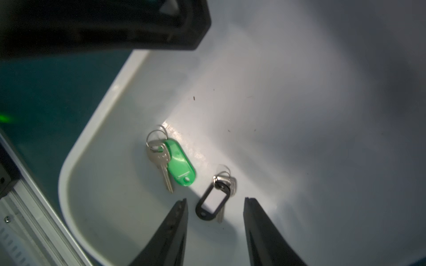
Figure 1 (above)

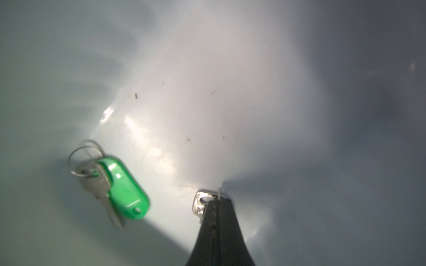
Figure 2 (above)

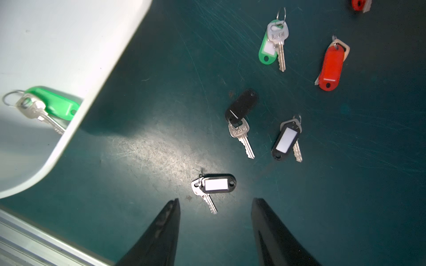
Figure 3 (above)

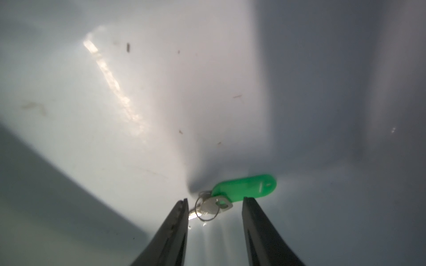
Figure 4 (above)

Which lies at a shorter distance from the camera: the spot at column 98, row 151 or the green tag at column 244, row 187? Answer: spot at column 98, row 151
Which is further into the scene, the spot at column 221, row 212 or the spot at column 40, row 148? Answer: spot at column 221, row 212
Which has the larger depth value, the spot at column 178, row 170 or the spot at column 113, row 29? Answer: spot at column 178, row 170
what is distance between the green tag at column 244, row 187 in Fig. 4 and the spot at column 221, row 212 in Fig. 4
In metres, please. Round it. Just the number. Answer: 0.03
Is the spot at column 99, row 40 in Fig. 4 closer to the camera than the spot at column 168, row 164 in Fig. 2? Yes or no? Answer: yes
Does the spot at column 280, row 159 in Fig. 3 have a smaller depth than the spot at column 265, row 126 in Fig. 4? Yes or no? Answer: no
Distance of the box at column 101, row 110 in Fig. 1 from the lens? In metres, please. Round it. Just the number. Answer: 0.07
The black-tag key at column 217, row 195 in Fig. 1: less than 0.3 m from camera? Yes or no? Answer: yes
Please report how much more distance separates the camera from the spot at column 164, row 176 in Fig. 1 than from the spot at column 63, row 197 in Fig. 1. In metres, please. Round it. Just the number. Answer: 0.07
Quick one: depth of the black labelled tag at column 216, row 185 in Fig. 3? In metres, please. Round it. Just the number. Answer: 0.20
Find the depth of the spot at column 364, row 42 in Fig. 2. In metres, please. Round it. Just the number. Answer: 0.08
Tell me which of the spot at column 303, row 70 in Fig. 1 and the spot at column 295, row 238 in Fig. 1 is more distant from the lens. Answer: spot at column 295, row 238 in Fig. 1
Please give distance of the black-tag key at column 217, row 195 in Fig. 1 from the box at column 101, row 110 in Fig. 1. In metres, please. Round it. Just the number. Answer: 0.13
